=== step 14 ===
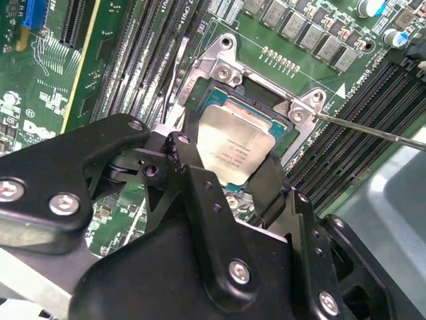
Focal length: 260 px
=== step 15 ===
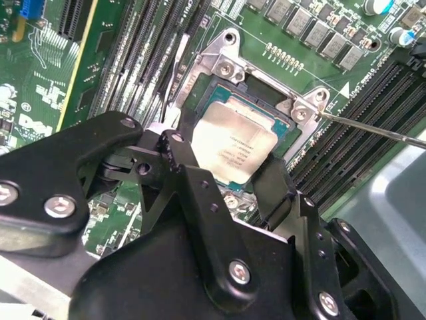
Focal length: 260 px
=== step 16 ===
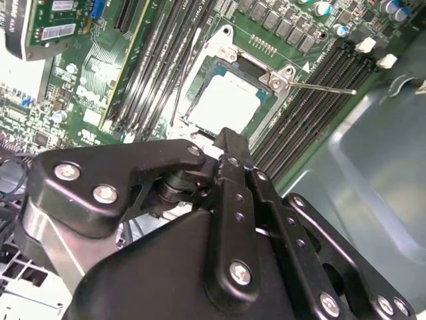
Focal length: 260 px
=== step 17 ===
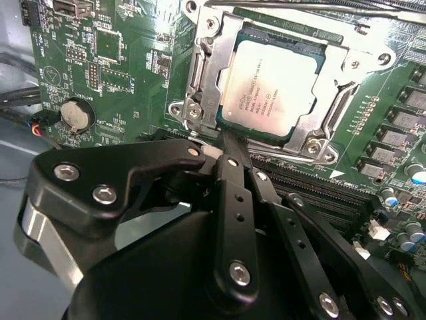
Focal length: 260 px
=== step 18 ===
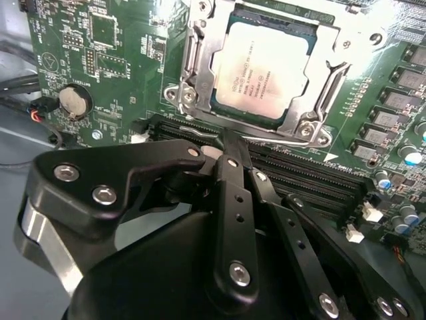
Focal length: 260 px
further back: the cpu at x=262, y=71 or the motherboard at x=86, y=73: motherboard
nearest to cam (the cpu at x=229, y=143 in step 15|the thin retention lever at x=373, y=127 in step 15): thin retention lever
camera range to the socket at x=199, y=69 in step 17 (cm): 13.9
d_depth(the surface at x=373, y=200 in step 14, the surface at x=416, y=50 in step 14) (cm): 4.7
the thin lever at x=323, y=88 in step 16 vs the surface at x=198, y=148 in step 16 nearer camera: surface at x=198, y=148 in step 16
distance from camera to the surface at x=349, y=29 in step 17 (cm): 11.8
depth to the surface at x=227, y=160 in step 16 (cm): 12.8
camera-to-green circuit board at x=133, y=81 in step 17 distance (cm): 15.8
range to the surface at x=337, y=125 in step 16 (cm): 22.5
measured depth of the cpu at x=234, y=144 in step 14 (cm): 15.0
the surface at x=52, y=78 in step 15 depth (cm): 14.2
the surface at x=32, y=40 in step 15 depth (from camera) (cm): 13.2
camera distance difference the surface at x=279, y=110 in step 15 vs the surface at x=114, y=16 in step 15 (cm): 3.0
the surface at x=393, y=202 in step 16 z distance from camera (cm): 15.1
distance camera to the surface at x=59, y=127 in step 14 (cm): 15.9
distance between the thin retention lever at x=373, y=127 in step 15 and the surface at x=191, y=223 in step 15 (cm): 8.3
